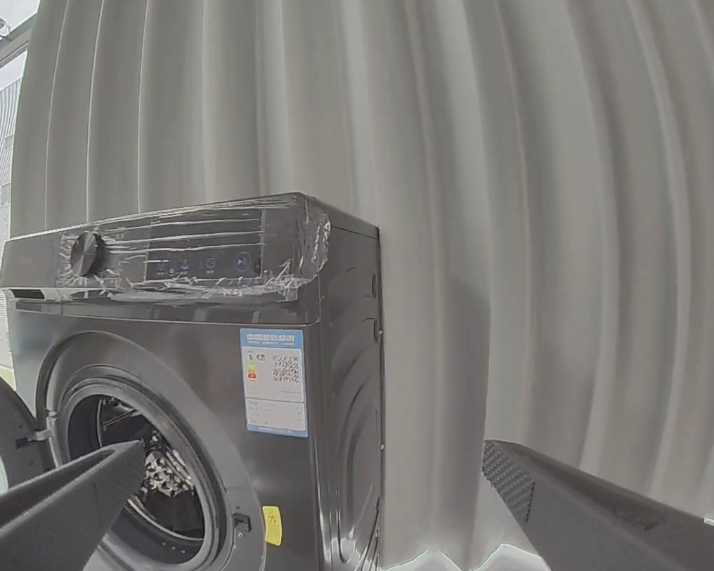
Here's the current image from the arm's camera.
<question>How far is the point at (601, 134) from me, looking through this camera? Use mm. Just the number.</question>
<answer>632</answer>
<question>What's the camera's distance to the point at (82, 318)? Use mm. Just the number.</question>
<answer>408</answer>
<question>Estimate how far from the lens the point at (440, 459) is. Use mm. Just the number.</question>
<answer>808</answer>
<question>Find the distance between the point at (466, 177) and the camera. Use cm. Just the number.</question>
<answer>71.0</answer>
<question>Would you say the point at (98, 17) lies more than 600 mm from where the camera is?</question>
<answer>yes</answer>
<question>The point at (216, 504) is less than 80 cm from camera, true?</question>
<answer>yes</answer>
